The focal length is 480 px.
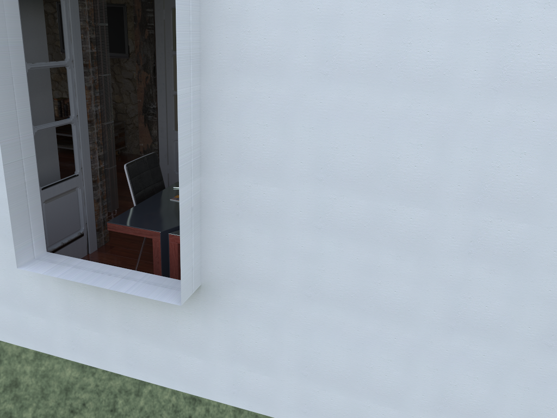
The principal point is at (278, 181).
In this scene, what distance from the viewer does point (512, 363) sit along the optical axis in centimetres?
205

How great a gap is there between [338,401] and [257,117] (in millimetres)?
1447

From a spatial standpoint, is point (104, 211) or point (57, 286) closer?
point (57, 286)

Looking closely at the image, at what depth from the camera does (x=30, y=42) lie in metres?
3.68

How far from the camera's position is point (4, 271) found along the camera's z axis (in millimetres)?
2828

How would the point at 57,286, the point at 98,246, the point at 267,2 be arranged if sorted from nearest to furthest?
the point at 267,2 → the point at 57,286 → the point at 98,246

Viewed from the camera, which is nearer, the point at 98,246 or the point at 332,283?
the point at 332,283

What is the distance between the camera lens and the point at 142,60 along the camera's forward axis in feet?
17.7

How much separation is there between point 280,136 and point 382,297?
843 millimetres

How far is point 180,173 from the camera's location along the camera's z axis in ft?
6.74

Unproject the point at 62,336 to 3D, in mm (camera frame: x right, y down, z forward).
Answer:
(-1270, 906, 2835)

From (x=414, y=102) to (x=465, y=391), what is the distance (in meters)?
1.31

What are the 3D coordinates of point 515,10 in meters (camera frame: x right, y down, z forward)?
(0.83, -0.60, 1.68)

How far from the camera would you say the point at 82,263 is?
8.44 feet

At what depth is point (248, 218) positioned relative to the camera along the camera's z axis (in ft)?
7.33

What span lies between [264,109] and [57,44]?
6.20 metres

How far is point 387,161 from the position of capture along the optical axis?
1.97m

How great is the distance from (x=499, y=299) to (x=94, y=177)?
3254mm

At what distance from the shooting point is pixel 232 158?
85.5 inches

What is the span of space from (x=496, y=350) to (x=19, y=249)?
234 cm

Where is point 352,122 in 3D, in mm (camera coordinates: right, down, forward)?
(300, -242, 1963)

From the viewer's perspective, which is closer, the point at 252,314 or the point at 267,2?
the point at 267,2

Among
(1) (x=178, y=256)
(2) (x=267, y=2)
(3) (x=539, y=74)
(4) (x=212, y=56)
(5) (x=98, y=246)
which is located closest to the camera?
(3) (x=539, y=74)
